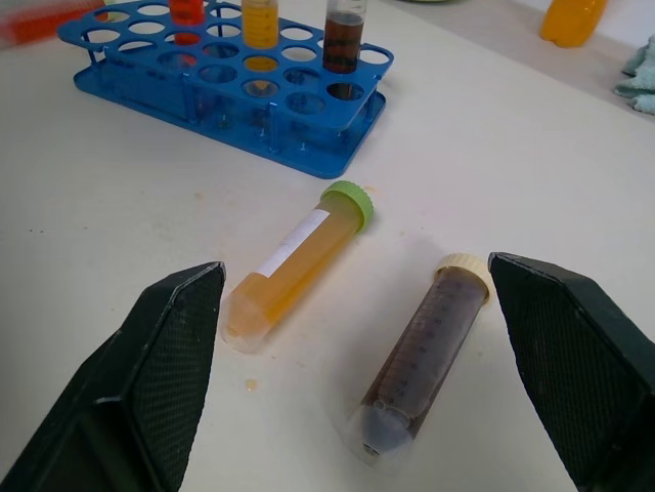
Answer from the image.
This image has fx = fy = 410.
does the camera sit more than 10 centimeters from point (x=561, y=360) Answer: No.
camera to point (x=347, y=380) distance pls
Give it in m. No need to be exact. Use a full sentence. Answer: Seen from the camera, point (x=347, y=380) lies at a depth of 0.20 meters.
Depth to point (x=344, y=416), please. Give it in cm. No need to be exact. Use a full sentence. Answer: Measured from the camera, point (x=344, y=416) is 19 centimeters away.
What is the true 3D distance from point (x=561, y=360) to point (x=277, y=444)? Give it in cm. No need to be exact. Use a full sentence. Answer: The straight-line distance between point (x=561, y=360) and point (x=277, y=444) is 14 centimeters.
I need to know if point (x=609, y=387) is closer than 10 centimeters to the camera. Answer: Yes.
